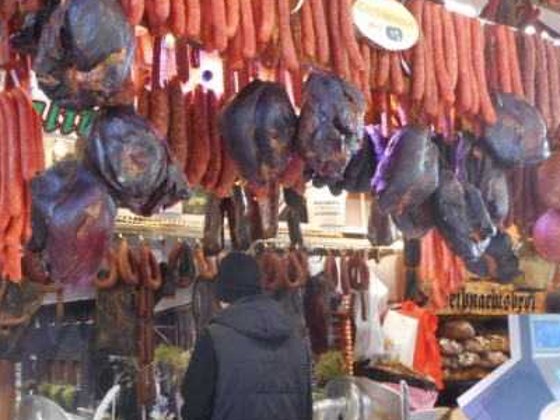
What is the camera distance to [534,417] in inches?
113

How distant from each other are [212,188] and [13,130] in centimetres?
77

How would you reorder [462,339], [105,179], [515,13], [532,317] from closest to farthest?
[105,179] → [532,317] → [515,13] → [462,339]

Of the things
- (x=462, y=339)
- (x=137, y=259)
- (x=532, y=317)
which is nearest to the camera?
(x=532, y=317)

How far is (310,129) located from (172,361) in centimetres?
406

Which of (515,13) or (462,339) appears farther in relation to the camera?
(462,339)

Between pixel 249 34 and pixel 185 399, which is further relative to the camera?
pixel 185 399

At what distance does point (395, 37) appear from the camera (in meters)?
3.01

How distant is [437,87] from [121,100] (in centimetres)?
124

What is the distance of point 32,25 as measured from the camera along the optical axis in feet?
7.86

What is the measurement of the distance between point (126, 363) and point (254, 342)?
7.22 ft

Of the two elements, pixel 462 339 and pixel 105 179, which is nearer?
pixel 105 179

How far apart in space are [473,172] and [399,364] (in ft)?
12.5

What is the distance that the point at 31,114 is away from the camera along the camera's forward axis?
8.61 feet

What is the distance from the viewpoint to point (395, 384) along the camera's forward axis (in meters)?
6.77

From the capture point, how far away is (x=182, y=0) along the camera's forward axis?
2.46 m

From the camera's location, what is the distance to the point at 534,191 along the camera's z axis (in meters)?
3.72

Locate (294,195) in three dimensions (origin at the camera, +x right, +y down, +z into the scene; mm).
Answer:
(61, -60, 3703)

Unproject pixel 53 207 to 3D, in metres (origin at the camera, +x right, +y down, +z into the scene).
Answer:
(-0.63, 0.00, 2.46)

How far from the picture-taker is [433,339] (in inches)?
290

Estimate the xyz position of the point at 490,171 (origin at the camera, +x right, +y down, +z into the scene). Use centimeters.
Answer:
(80, -15, 340)

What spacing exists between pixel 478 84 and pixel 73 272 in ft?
5.25

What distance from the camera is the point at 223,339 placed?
4332mm
